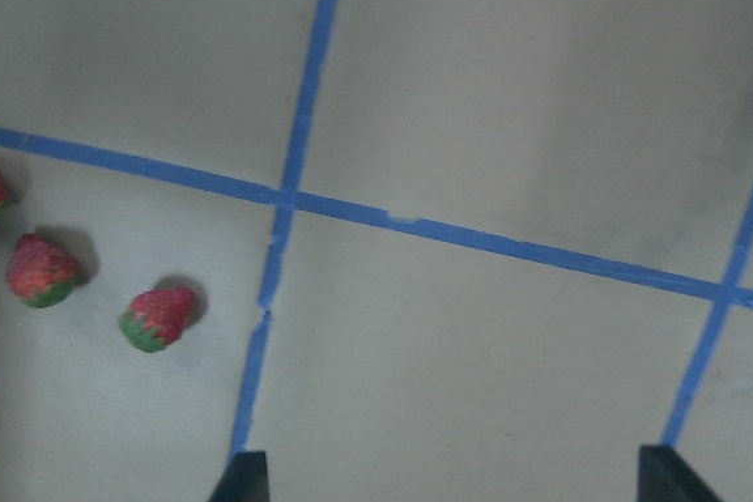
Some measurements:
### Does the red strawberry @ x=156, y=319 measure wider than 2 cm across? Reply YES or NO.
YES.

